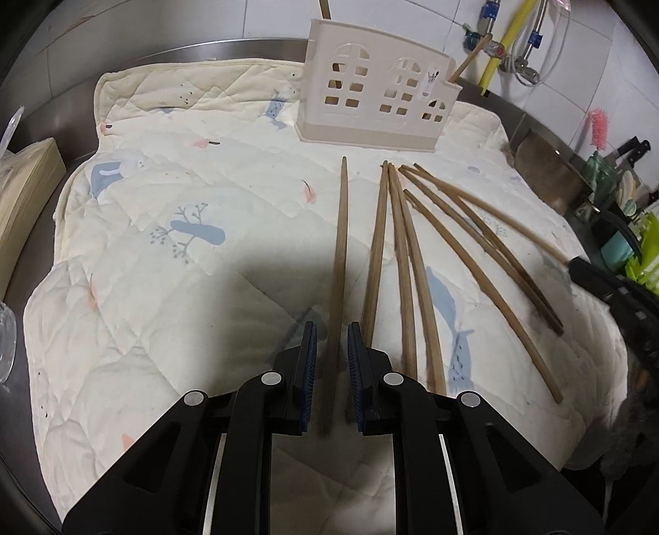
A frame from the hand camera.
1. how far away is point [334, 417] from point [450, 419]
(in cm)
6.6 centimetres
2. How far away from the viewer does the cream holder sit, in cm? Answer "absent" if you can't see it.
23.5 centimetres
